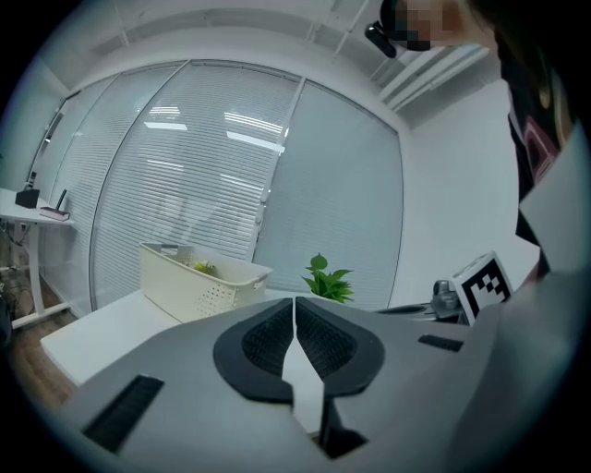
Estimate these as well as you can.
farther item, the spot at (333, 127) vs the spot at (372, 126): The spot at (372, 126).
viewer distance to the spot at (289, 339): 3.8 inches.
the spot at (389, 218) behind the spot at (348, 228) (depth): 5.1 inches.
